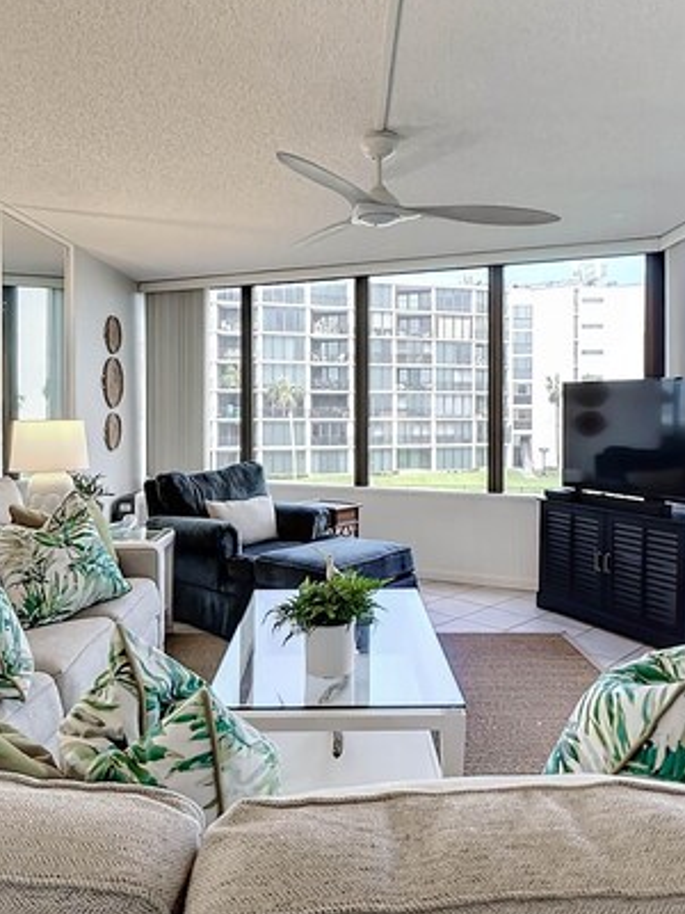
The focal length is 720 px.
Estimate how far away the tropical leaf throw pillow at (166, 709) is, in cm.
93.3
